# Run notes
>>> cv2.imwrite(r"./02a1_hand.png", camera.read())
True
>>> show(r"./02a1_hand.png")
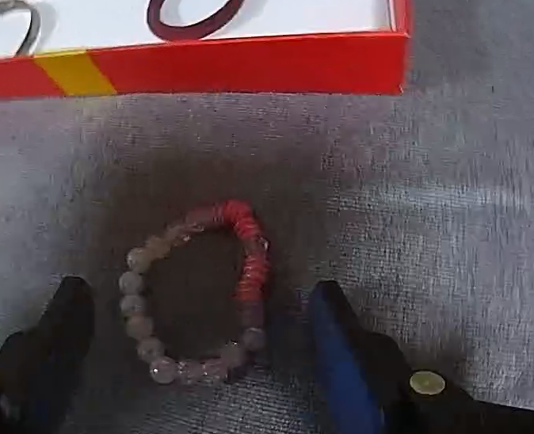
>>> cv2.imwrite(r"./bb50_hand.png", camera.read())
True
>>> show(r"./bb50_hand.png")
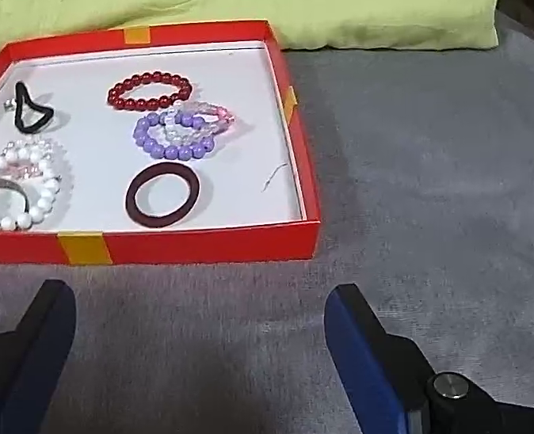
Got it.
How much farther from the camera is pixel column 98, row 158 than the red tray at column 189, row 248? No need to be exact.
roughly 7 cm
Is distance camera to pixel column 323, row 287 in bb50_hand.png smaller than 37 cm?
yes
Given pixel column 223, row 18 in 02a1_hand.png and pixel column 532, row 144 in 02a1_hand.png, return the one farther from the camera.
pixel column 223, row 18 in 02a1_hand.png
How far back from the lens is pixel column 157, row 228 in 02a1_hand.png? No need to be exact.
roughly 16 cm
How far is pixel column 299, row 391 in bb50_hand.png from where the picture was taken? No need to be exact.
roughly 21 cm
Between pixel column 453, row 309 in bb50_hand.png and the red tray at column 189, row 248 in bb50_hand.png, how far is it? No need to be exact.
roughly 15 cm
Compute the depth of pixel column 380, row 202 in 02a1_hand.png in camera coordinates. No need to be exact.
roughly 15 cm
